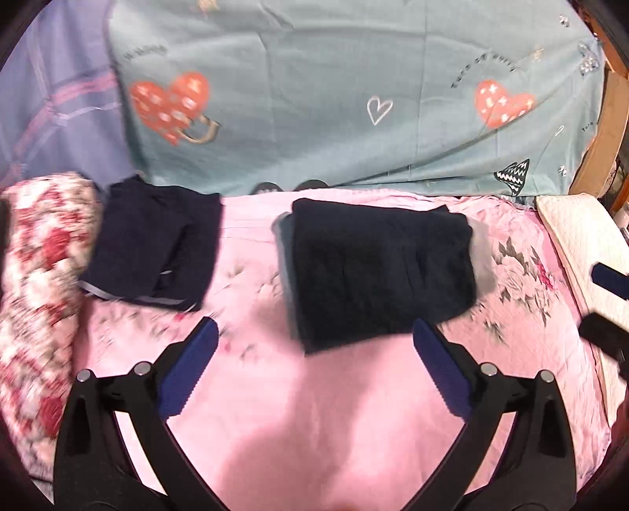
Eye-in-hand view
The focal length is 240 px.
Question: Where along the depth axis is the spot at pixel x=225, y=283, counting from the camera?
Answer: Approx. 34.4 centimeters.

Question: Work out how far the spot at pixel x=119, y=326 is from the camera's viewpoint.
Answer: Approx. 28.4 centimeters.

Question: What's the distance from my viewpoint to the spot at pixel x=434, y=344?
Answer: Approx. 8.5 centimeters.

